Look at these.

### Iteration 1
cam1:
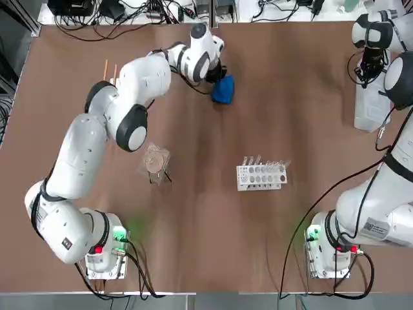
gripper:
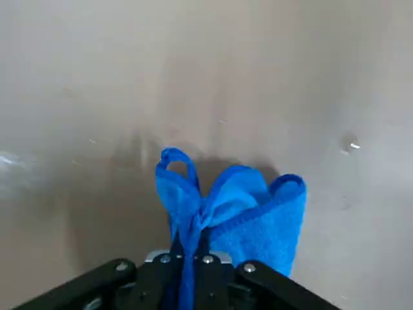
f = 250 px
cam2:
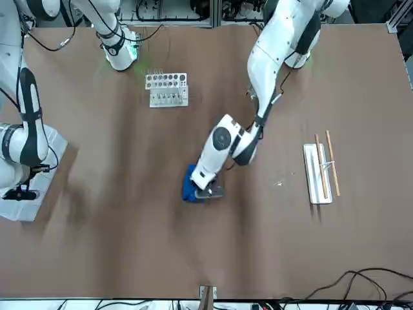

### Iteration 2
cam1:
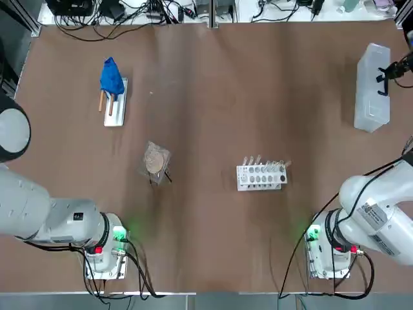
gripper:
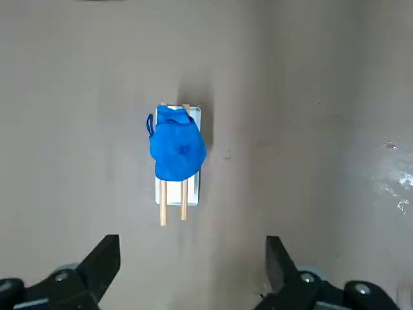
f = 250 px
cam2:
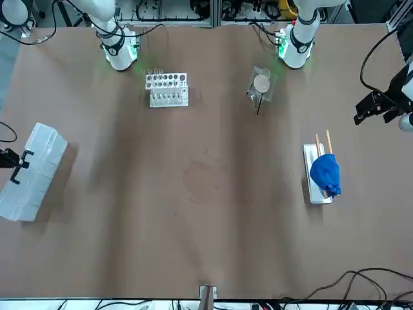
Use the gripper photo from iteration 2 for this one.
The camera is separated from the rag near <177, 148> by 46 cm.
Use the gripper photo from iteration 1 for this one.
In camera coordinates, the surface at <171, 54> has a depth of 17 cm.
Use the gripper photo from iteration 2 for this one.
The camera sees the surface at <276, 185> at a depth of 63 cm.
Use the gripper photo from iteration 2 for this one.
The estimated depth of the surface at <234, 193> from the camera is 63 cm.
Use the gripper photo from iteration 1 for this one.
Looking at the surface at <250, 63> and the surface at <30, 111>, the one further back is the surface at <250, 63>.
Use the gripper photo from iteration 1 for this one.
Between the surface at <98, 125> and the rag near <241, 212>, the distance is 11 cm.
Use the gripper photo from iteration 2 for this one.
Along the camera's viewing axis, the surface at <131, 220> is 64 cm out.
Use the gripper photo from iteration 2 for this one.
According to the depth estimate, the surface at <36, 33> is 57 cm from the camera.
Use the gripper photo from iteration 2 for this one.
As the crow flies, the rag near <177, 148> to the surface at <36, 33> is 45 cm.
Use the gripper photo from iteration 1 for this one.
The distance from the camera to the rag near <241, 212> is 16 cm.
